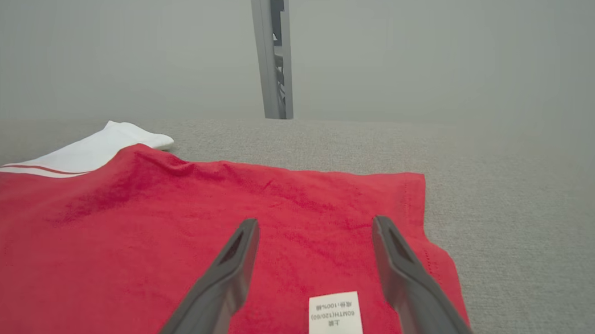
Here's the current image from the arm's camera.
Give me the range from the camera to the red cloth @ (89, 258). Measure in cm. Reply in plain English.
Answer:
The red cloth @ (89, 258) is at a depth of 19.3 centimeters.
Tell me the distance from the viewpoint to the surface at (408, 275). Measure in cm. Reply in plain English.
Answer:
Relative to the camera, the surface at (408, 275) sits at a depth of 7.3 centimeters.
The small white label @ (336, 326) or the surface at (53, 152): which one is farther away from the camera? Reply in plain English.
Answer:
Between the small white label @ (336, 326) and the surface at (53, 152), the object deeper in the scene is the surface at (53, 152).
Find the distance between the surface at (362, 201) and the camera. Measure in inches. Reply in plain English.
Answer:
The camera is separated from the surface at (362, 201) by 8.5 inches.
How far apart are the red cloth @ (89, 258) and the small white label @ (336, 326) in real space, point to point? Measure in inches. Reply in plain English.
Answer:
The distance from the red cloth @ (89, 258) to the small white label @ (336, 326) is 6.7 inches.
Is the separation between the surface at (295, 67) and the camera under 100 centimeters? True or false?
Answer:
true
